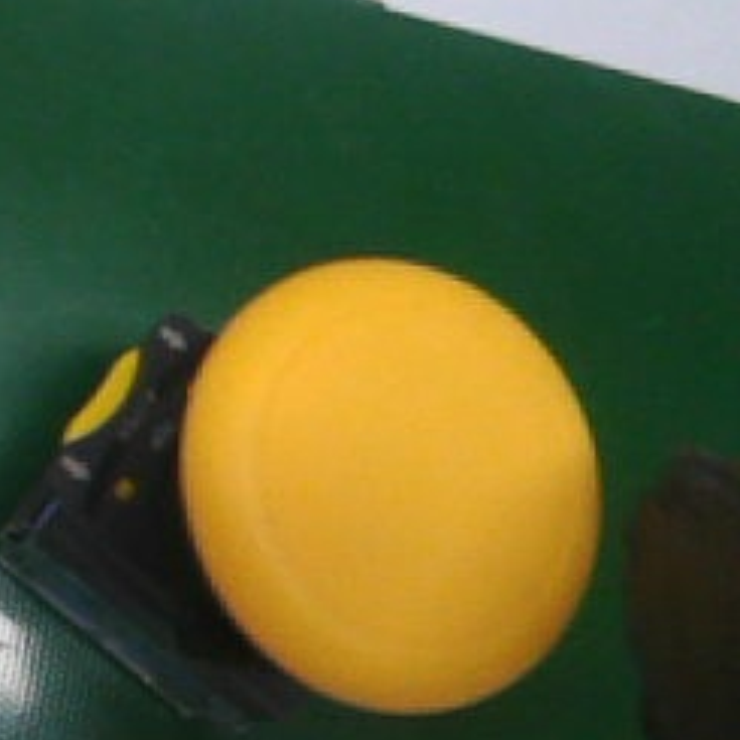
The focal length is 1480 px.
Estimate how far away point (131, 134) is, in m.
0.205
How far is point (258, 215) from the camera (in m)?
0.207
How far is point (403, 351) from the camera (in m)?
0.128
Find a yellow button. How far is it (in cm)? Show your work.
Pixel: (388, 439)
Opposite edges: (391, 261), (391, 711)
Size in pixels = 711 - 261 = 450 px
True size ≈ 3.8 cm
Distance = focal length × true size / size in pixels = 1480 × 3.8 / 450 = 12.5 cm
